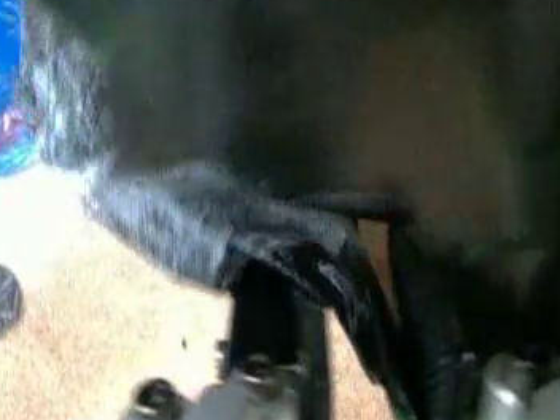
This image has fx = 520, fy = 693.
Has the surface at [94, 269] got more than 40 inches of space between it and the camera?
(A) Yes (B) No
B
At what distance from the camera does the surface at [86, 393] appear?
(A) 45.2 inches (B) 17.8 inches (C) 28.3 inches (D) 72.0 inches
B
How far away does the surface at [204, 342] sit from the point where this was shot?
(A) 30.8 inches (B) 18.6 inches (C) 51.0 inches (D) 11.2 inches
B
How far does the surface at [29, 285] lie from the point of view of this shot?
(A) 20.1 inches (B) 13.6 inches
A
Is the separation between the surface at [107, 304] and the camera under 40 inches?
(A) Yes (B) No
A
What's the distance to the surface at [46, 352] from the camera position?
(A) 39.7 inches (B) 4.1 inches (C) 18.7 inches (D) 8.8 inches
C
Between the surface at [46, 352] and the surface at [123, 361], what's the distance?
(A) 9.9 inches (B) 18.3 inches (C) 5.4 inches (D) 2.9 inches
D
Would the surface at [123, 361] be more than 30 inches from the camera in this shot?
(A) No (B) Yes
A
